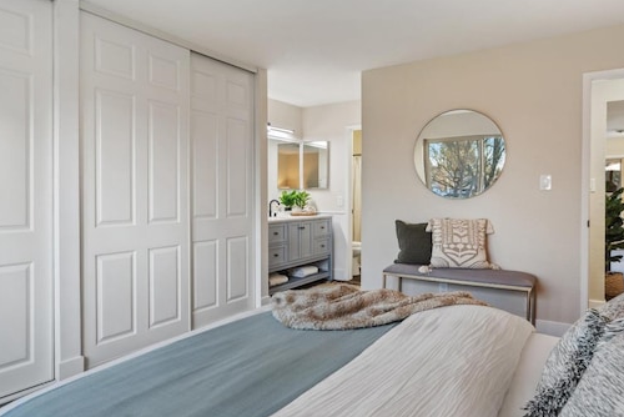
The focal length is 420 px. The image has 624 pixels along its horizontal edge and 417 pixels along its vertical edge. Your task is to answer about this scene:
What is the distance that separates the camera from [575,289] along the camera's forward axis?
3.24 metres

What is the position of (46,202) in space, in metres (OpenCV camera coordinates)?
(-1.59, -0.03, 2.52)

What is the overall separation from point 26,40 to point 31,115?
16.9 inches

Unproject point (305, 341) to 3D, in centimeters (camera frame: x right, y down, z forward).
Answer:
(-3, 48, 151)

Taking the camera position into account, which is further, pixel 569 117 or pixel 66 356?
pixel 569 117

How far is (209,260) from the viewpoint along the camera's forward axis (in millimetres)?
3608

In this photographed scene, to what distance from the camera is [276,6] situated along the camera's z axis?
2770 millimetres

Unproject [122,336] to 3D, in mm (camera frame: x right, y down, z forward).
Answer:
(-1317, 892, 2911)

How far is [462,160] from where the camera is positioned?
3.70m

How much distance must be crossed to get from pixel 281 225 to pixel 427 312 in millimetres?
3097

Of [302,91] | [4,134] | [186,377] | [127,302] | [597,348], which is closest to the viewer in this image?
[597,348]

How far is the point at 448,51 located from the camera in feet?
11.9

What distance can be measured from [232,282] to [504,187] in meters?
2.51

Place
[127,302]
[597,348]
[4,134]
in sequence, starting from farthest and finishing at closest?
[127,302] → [4,134] → [597,348]

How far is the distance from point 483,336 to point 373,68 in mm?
3151

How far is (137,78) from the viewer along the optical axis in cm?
300

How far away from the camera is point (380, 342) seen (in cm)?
144

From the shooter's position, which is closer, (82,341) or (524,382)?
(524,382)

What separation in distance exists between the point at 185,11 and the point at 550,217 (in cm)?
312

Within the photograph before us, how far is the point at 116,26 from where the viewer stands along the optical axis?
289cm

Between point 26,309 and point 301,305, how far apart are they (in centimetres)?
174

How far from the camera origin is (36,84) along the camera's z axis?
2471 millimetres

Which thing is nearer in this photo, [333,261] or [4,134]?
[4,134]
